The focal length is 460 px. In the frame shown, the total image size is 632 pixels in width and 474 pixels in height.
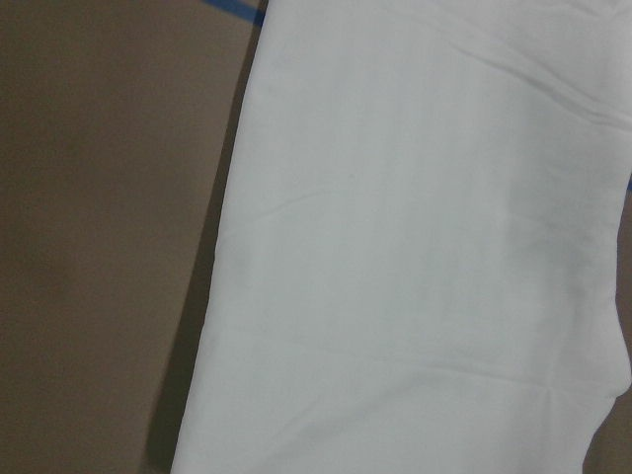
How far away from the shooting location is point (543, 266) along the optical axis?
355mm

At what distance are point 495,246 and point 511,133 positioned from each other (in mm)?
86

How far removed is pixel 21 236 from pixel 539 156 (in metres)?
0.35

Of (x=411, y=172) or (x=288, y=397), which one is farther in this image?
(x=411, y=172)

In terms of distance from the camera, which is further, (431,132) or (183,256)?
(431,132)

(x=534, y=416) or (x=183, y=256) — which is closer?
(x=183, y=256)

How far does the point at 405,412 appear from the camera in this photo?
0.30 metres

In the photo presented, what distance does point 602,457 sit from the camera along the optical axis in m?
0.38

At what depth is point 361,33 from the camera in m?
0.30

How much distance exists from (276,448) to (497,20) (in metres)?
0.34

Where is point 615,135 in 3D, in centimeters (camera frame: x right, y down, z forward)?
(25.4, -8.8, 38.9)

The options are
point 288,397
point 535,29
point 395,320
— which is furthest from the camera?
point 535,29

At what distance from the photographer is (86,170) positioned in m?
0.23

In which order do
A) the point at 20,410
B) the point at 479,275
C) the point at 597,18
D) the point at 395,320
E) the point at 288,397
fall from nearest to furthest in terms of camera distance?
1. the point at 20,410
2. the point at 288,397
3. the point at 395,320
4. the point at 479,275
5. the point at 597,18

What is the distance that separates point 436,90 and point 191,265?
20.3 centimetres

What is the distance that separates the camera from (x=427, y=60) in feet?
1.03

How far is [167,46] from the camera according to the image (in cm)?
25.1

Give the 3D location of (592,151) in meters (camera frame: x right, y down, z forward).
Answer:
(0.228, -0.073, 0.378)

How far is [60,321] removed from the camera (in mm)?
229

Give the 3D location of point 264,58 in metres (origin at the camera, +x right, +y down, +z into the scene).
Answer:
(-0.031, -0.106, 0.268)

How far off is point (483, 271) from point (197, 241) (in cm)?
20.3

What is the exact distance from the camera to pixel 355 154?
293 mm

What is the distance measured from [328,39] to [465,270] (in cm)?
18.1
